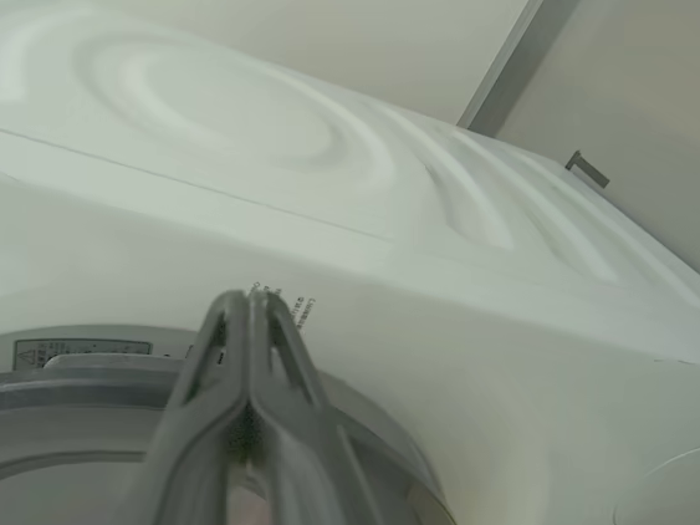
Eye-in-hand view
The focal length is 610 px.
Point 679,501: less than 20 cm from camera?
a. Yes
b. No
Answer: b.
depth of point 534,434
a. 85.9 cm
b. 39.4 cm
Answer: b.
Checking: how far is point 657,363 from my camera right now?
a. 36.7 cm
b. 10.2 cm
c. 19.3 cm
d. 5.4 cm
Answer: a.
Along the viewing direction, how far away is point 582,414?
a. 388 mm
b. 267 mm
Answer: a.
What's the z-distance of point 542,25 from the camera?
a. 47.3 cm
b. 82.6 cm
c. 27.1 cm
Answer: b.
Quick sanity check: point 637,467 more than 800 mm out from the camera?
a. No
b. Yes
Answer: a.
